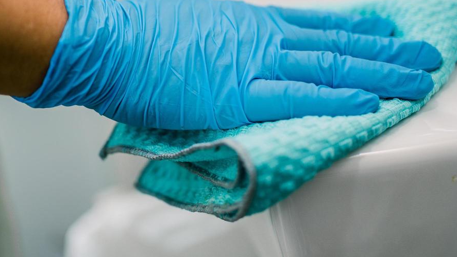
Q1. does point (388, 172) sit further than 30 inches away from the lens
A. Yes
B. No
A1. B

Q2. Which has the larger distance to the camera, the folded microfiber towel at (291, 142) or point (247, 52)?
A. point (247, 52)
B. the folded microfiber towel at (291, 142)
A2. A

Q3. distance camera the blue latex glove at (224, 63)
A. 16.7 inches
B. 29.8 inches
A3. A

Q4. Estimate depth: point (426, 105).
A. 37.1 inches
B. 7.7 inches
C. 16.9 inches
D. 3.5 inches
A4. C

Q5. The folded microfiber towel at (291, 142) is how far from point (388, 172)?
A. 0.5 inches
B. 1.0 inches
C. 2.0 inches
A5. C

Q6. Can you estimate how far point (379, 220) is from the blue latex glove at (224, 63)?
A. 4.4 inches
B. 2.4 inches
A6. A

